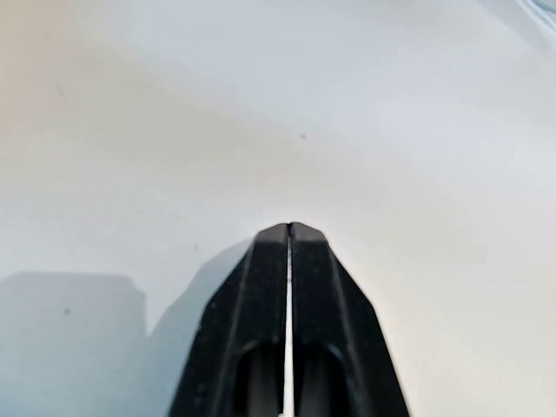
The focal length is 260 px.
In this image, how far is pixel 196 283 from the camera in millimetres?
97

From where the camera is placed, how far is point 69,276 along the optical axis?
3.53 inches

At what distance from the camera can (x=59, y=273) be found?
0.089 m

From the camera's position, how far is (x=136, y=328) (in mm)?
89

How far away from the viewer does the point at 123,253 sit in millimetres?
95

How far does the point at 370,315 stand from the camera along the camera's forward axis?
61mm

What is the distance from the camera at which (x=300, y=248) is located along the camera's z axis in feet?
0.256

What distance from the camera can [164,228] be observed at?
0.332 feet
